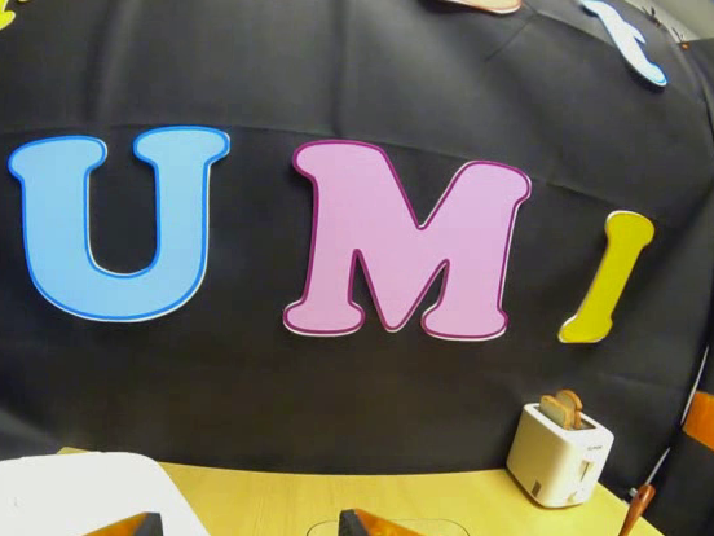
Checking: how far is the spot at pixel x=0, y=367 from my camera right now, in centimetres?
~49.3 cm

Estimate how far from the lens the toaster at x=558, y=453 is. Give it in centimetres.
~59.7 cm

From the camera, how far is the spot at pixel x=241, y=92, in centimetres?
~51.6 cm

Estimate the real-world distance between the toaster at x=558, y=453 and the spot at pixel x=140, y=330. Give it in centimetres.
~73.1 cm

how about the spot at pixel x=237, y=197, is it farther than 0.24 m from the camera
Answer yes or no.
yes

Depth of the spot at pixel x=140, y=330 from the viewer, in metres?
~0.542 m

